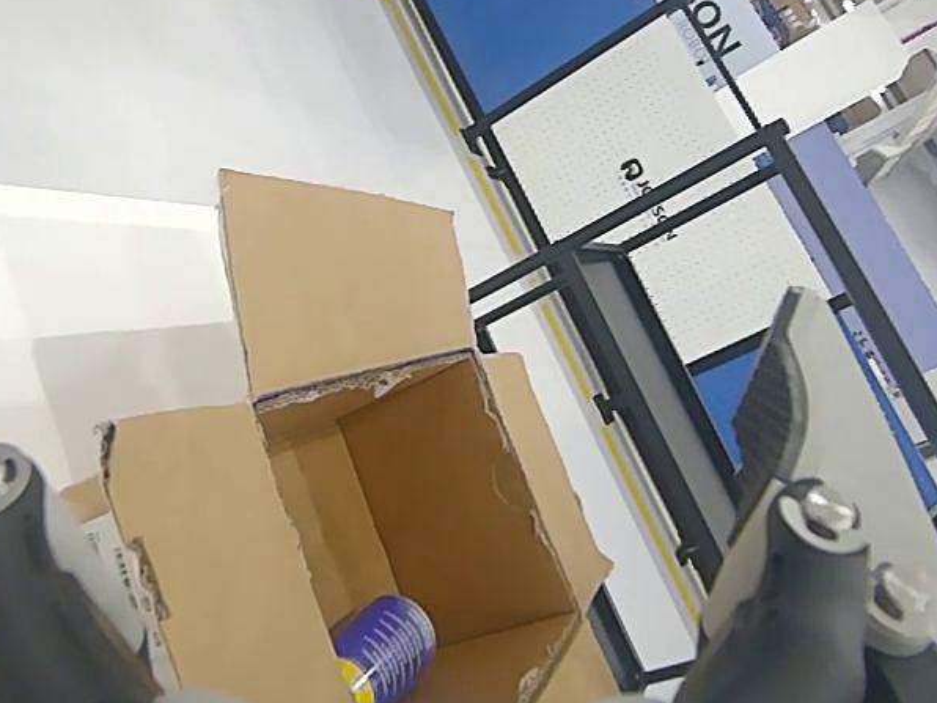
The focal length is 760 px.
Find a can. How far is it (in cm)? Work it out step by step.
Pixel: (387, 642)
Edge pixels: (345, 621), (411, 686)
Apparent span = sqrt((411 - 345)^2 + (686 - 621)^2) = 93 px
True span ≈ 6.3 cm
Depth = focal length * true span / apparent span = 760 * 6.3 / 93 = 51.5 cm
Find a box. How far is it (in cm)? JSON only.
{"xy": [387, 458], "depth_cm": 67.4}
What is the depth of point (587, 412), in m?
3.237
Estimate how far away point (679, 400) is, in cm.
132.3
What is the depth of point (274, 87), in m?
2.316
